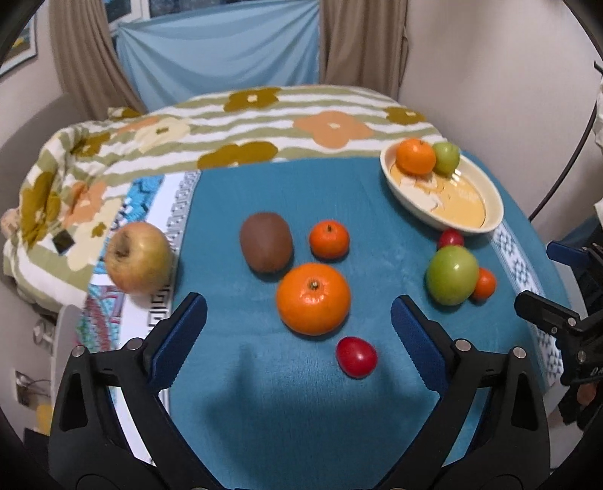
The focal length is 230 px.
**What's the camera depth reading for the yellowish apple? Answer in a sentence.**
The distance between the lens and the yellowish apple is 16.0 centimeters.

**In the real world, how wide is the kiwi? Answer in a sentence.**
The estimated width of the kiwi is 4.8 centimeters.

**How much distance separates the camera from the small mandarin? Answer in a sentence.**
The depth of the small mandarin is 21.0 centimeters.

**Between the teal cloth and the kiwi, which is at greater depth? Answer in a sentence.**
Of the teal cloth and the kiwi, the more distant from the viewpoint is the kiwi.

